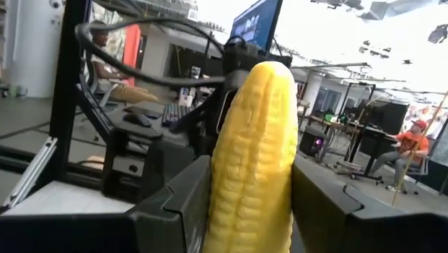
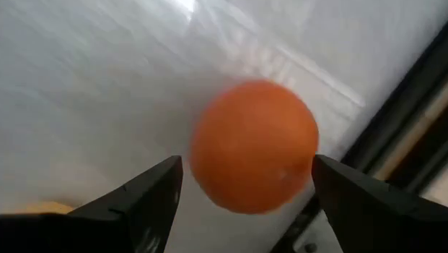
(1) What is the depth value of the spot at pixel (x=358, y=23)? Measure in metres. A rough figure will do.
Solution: 0.2
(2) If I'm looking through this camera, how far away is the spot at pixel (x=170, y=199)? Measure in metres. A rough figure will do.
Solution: 0.1
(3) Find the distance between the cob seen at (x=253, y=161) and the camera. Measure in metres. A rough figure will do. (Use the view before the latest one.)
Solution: 0.1
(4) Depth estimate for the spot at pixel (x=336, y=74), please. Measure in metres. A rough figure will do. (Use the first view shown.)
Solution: 5.3
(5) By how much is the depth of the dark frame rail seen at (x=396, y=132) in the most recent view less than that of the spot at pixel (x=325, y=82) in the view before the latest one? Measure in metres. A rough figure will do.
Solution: 5.2
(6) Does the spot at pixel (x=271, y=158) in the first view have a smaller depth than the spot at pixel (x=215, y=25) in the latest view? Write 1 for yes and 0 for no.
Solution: 1
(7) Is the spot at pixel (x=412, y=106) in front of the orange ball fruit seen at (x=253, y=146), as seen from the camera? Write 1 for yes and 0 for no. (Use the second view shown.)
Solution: 0
